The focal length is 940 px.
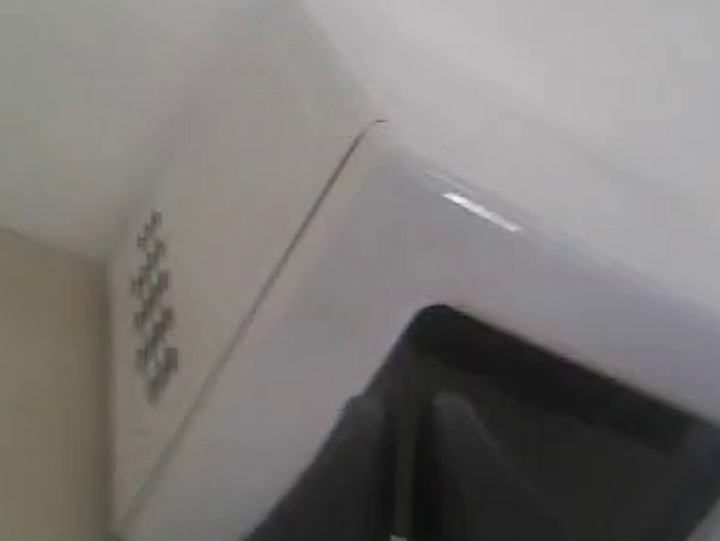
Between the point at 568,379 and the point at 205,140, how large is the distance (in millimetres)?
268

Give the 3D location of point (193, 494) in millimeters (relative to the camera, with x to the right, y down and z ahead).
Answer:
(-72, 98, 421)

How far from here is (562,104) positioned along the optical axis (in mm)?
678

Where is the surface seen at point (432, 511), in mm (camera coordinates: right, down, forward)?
(7, 24, 93)

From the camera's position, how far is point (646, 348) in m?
0.428

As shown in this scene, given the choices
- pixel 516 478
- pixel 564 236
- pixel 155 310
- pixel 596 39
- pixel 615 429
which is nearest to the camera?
pixel 516 478

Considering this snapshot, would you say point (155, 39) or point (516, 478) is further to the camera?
point (155, 39)

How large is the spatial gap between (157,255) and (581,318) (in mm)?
274

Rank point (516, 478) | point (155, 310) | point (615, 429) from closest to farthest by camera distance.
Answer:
point (516, 478)
point (615, 429)
point (155, 310)

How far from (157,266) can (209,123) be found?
0.305 ft

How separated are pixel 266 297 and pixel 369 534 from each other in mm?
321

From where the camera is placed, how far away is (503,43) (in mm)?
646

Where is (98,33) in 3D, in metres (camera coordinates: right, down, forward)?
(-0.160, -0.146, 0.589)

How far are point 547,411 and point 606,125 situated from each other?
1.051 feet

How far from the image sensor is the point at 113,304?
2.061 ft

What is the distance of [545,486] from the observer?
0.471 metres

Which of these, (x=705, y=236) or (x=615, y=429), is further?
(x=705, y=236)

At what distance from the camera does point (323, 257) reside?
1.228 feet

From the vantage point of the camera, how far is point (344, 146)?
38.7 cm

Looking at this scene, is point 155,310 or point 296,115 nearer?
point 296,115

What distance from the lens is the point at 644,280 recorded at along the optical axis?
1.335ft

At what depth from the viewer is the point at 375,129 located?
1.228 ft

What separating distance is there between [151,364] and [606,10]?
392mm
